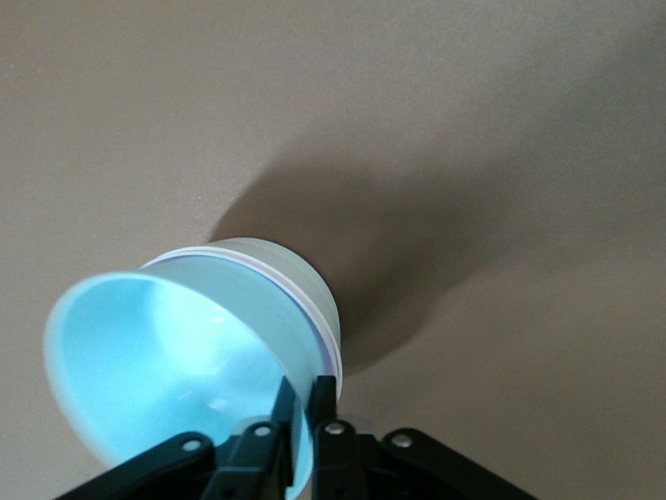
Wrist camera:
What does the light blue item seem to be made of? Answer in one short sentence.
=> It seems to be made of smooth plastic.
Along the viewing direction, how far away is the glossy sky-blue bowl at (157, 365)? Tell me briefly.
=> Maybe 7.3 inches.
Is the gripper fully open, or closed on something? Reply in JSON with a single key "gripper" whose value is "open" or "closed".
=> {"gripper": "closed"}
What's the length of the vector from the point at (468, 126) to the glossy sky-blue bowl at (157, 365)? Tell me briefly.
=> About 7.0 inches apart.
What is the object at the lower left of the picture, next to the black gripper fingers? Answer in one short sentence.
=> It is a light blue cup with a white or pale cup around its base.
